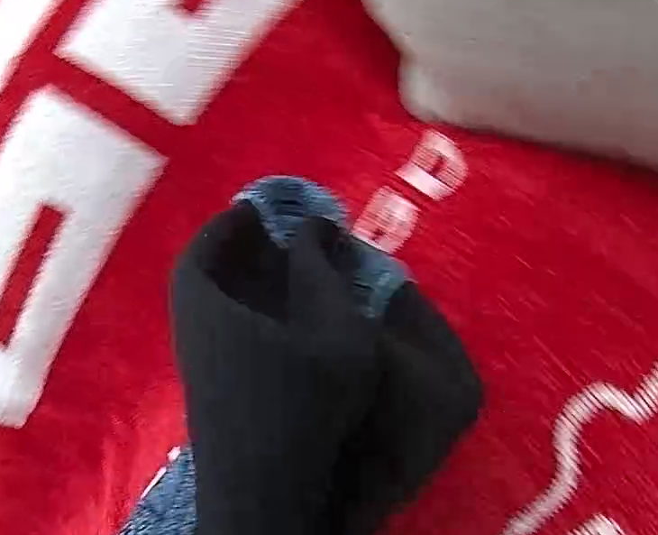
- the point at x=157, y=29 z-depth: 22.3 centimeters
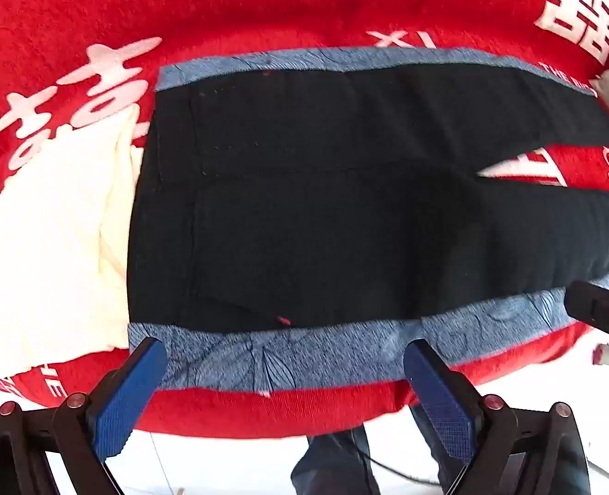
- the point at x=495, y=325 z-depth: 20.6 centimeters
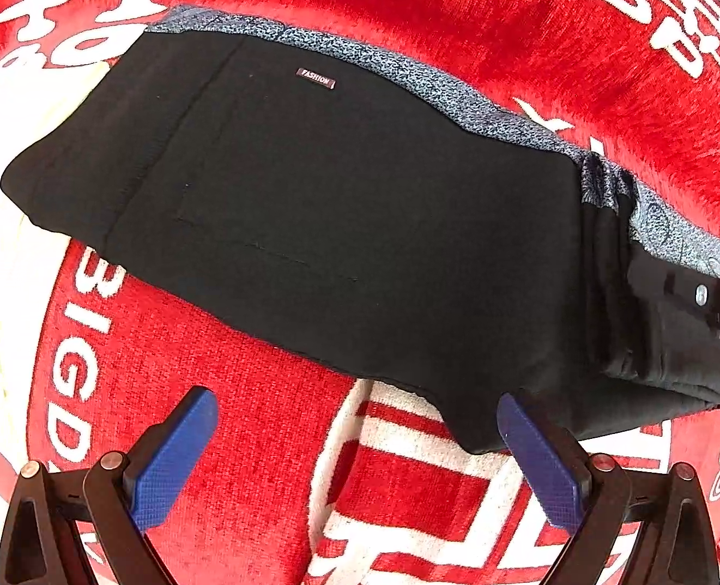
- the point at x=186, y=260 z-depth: 12.5 centimeters
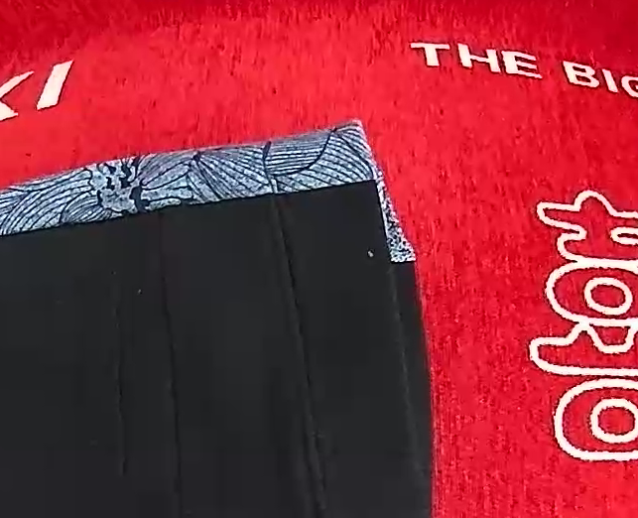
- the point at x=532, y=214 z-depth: 35.2 centimeters
